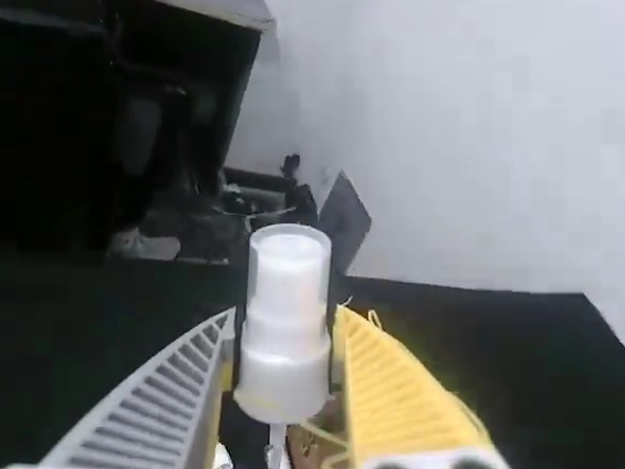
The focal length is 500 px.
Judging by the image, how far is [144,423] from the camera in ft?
0.27

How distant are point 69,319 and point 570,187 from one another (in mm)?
701

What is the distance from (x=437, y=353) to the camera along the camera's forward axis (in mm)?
570

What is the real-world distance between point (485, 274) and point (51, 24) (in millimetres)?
780

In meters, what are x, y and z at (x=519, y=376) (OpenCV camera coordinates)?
(0.238, 0.164, 0.589)

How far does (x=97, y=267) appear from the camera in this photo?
19.38 inches

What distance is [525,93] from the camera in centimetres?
83.3

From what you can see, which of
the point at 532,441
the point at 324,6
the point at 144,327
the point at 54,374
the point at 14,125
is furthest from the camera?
the point at 324,6

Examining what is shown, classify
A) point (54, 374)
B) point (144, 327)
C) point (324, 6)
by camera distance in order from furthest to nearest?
point (324, 6) > point (144, 327) > point (54, 374)

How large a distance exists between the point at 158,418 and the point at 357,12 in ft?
4.50

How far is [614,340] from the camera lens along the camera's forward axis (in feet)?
2.34

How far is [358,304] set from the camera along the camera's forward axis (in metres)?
0.58

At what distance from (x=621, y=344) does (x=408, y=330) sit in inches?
13.34

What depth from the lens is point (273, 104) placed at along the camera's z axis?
166.8cm

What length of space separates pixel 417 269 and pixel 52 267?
80.2cm

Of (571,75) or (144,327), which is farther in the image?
(571,75)

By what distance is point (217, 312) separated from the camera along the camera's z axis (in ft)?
1.65

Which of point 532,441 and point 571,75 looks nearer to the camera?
point 532,441

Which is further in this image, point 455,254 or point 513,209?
point 455,254

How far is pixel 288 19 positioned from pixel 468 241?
38.63 inches

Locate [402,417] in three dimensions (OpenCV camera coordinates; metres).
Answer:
(0.016, 0.032, 0.089)

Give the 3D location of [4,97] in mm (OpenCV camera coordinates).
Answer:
(-360, -160, 583)

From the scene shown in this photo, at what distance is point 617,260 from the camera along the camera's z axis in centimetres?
70.5
